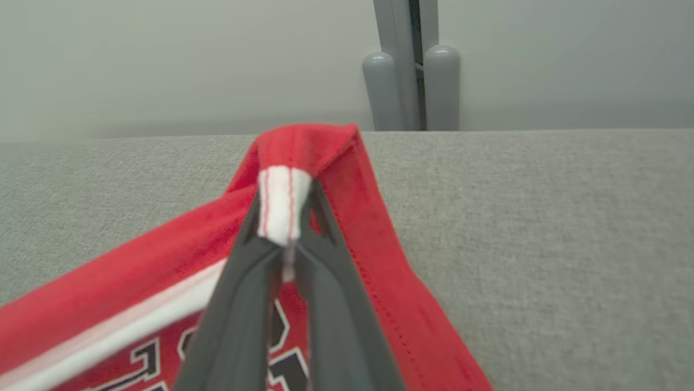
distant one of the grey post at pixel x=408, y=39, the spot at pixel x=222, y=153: the grey post at pixel x=408, y=39
